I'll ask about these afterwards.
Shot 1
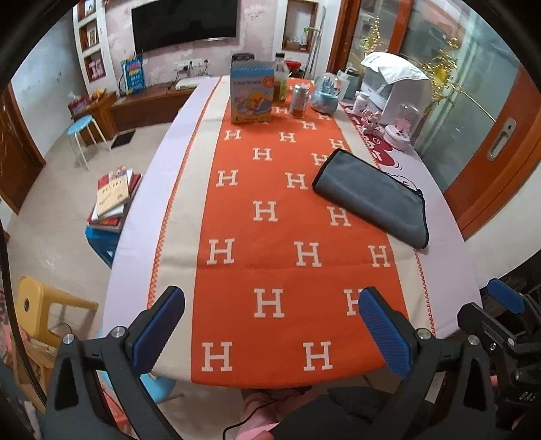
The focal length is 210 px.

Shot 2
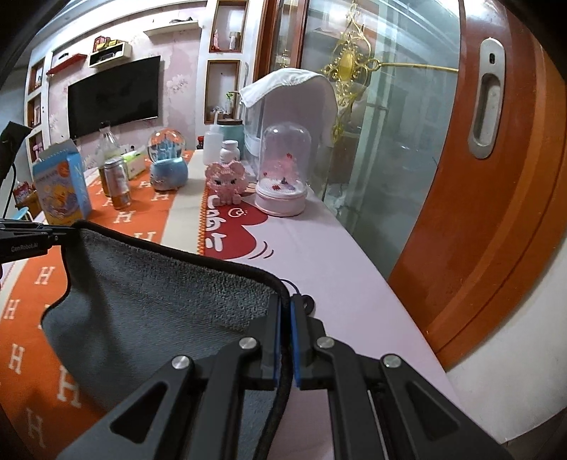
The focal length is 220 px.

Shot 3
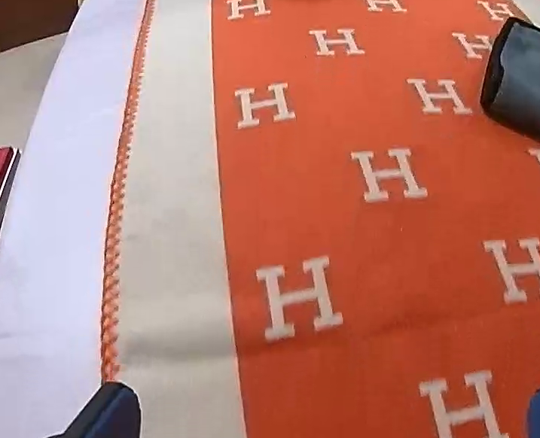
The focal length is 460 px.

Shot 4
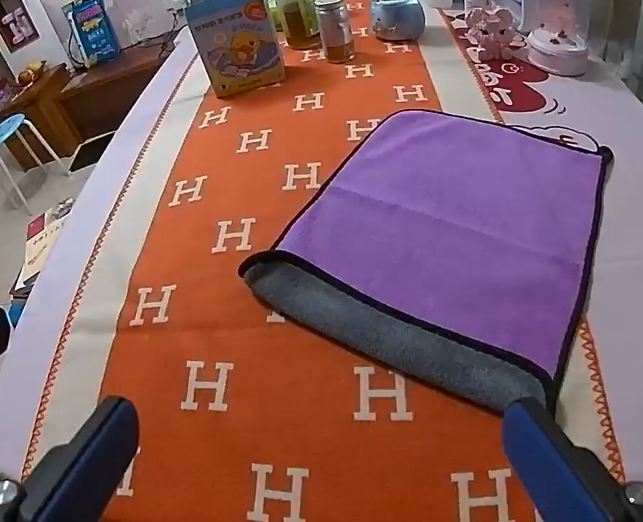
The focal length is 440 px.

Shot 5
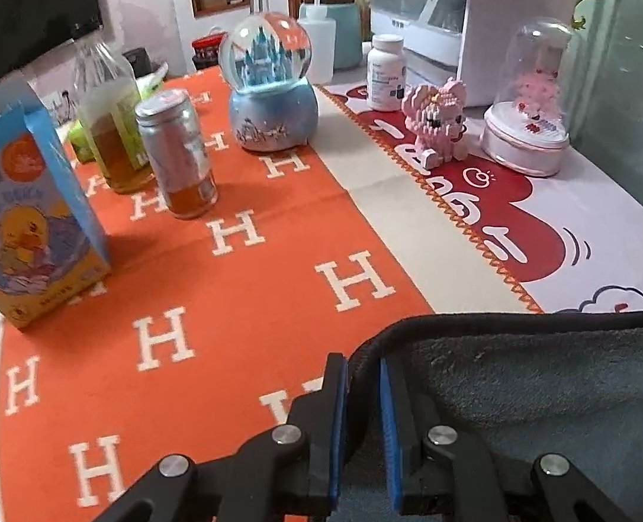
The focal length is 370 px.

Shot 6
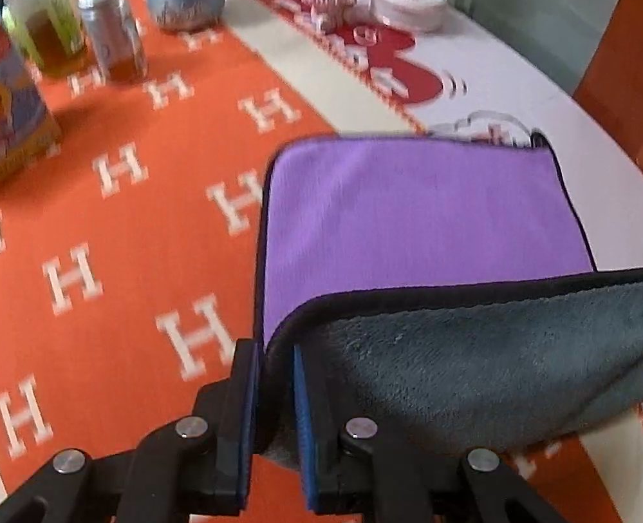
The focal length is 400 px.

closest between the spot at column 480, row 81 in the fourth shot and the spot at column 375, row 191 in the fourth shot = the spot at column 375, row 191 in the fourth shot
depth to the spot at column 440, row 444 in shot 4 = 28.9 cm
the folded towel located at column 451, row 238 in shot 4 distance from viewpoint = 40.2 cm
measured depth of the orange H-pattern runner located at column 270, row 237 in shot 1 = 36.9 cm
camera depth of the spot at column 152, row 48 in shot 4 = 212.9 cm
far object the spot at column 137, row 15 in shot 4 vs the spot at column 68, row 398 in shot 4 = the spot at column 137, row 15 in shot 4
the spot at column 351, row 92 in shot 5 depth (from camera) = 50.0 cm
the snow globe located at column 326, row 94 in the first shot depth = 59.1 cm
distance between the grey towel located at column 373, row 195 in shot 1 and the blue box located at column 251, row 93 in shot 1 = 41.8 cm
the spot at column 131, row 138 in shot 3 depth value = 35.8 cm
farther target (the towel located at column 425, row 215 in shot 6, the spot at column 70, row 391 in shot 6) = the towel located at column 425, row 215 in shot 6
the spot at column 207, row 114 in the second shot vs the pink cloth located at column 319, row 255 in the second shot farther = the spot at column 207, row 114 in the second shot
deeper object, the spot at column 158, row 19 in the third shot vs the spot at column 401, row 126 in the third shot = the spot at column 158, row 19 in the third shot
